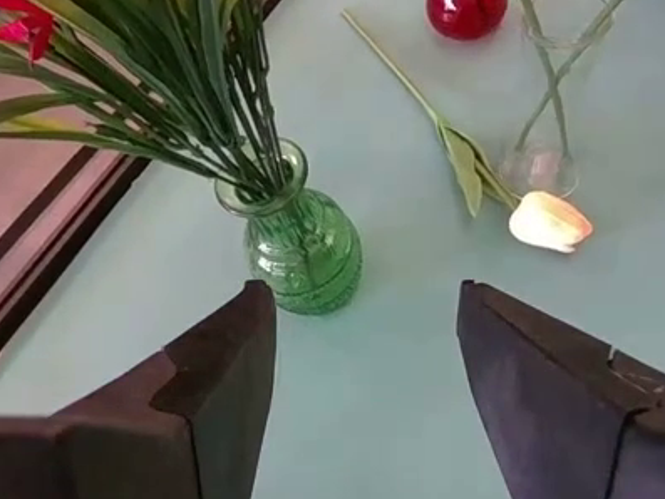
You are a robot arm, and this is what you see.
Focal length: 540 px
Which direction would be a mistaken instruction for sliding from the leaf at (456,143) over to the green vase in this image, right or left?
1) right 2) left
1

Would a small rightward shift of the gripper, as seen by the wrist camera, take it toward or away from the cream-yellow rosebud?
1) away from 2) toward
2

Swiping the cream-yellow rosebud toward the gripper: left or right, from the camera's view?
1) left 2) right
1

Measured horizontally, which side edge of the photo is a shorter distance from the leaf: left or right?
1) left 2) right
2

